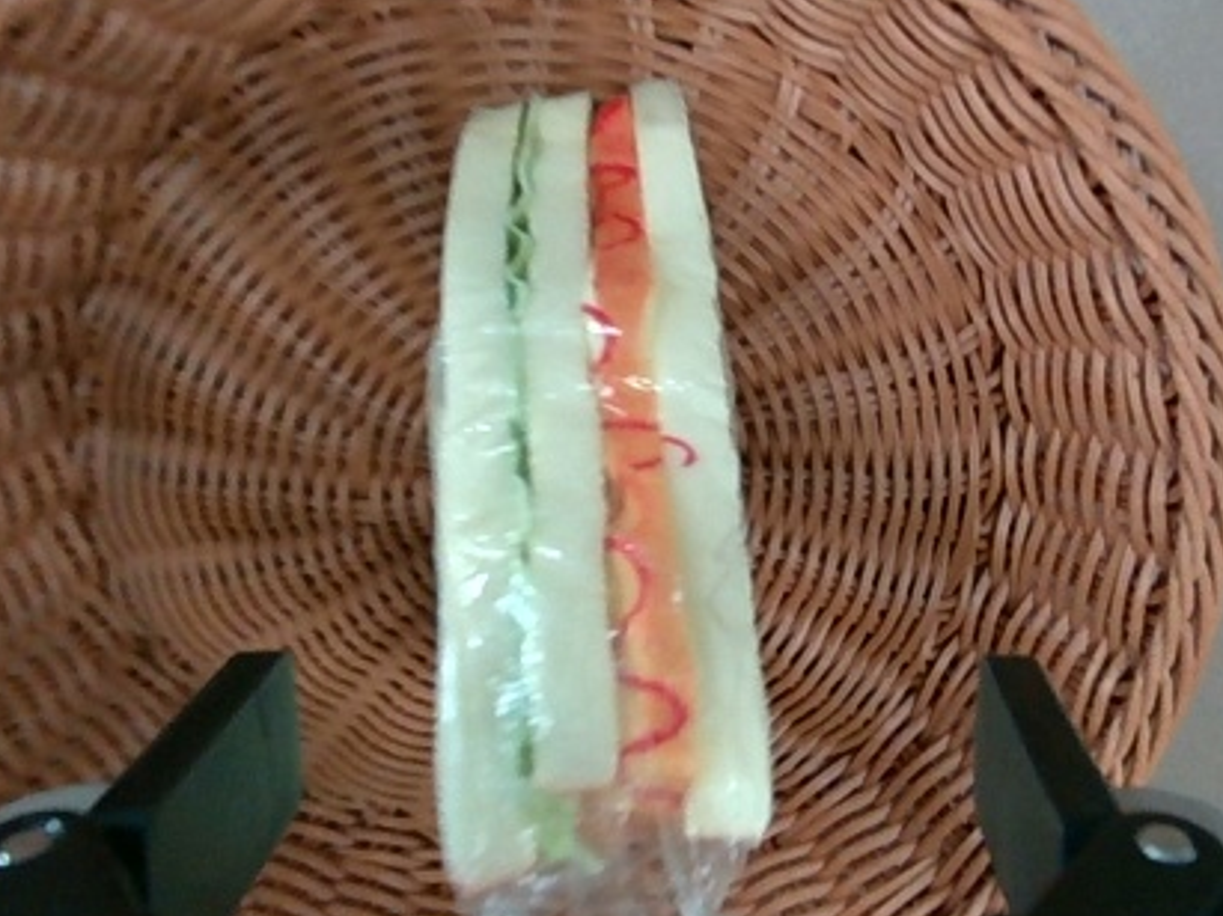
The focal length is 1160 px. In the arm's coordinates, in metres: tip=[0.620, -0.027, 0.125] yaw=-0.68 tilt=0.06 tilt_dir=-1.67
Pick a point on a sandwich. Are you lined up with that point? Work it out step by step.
Sandwich: at (590, 527)
Spot straight below the gripper: (647, 638)
Gap right in the picture ≈ -0.009 m
Gap up in the picture ≈ 0.013 m
Picture right, in the arm's axes = (cos(yaw), sin(yaw)) = (cos(-0.68), sin(-0.68)) = (0.778, -0.629)
Picture up, in the arm's axes = (-sin(yaw), cos(yaw)) = (0.629, 0.778)
Move = gap right × picture right + gap up × picture up = -0.009 × (0.778, -0.629) + 0.013 × (0.629, 0.778) = (0.001, 0.016) m
New position = tip + move = (0.620, -0.027) + (0.001, 0.016) = (0.621, -0.011) m
Distance to move = √(0.001² + 0.016²) = 0.016 m
Lined up (within 0.02 m)? 0.016 < 0.02, so yes
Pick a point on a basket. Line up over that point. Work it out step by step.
Basket: at (132, 171)
Spot straight below the gripper: (647, 638)
Gap right in the picture ≈ -0.115 m
Gap up in the picture ≈ 0.061 m
Picture right, in the arm's axes = (cos(yaw), sin(yaw)) = (cos(-0.68), sin(-0.68)) = (0.778, -0.629)
Picture up, in the arm's axes = (-sin(yaw), cos(yaw)) = (0.629, 0.778)
Move = gap right × picture right + gap up × picture up = -0.115 × (0.778, -0.629) + 0.061 × (0.629, 0.778) = (-0.051, 0.120) m
New position = tip + move = (0.620, -0.027) + (-0.051, 0.120) = (0.569, 0.093) m
Distance to move = √((-0.051)² + 0.120²) = 0.130 m
Lined up to begin with (within 0.02 m)? 0.130 ≥ 0.02, so no
